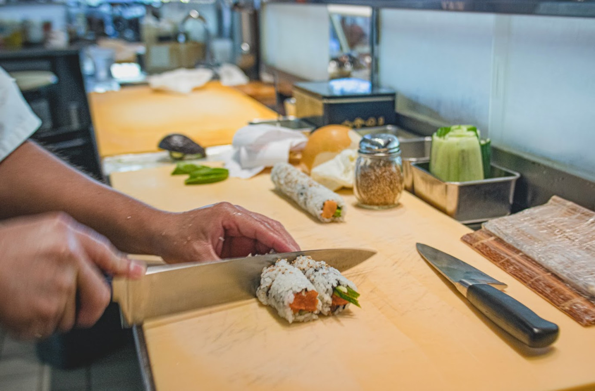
Q1. Depth of the glass shaker jar at pixel (378, 171) from the viewer (mm)? Use a full sentence.
A1. From where the picture was taken, the glass shaker jar at pixel (378, 171) is about 1118 mm away.

Q2. When you look at this picture and think about how far things are from the camera, which would you say is nearer, the crumpled napkin at pixel (197, 78) or the chef's knife at pixel (210, 282)? Use a full sentence.
A2. When the crumpled napkin at pixel (197, 78) and the chef's knife at pixel (210, 282) are compared by distance to the camera, the closer is the chef's knife.

Q3. Give the depth of the spot at pixel (235, 305) relative to the camera. [mm] Use a full sentence.
A3. The z-distance from the camera to the spot at pixel (235, 305) is 909 mm.

Q4. depth from camera for the spot at pixel (92, 244)
[mm] Use a full sentence.
A4. The distance between the lens and the spot at pixel (92, 244) is 795 mm.

Q5. How far is the spot at pixel (108, 216) from me, looking through this camera (mm)? Use a full sentence.
A5. The spot at pixel (108, 216) appears at a camera distance of 1001 mm.

Q6. Estimate the true distance between the metal container at pixel (467, 193) and the chef's knife at pixel (210, 282). [mm] Use a full sentence.
A6. The direct distance between the metal container at pixel (467, 193) and the chef's knife at pixel (210, 282) works out to 380 mm.

Q7. Estimate the distance from the camera to the metal container at pixel (467, 193). [mm] Use a full sentence.
A7. From the viewpoint of this photo, the metal container at pixel (467, 193) is 1088 mm away.

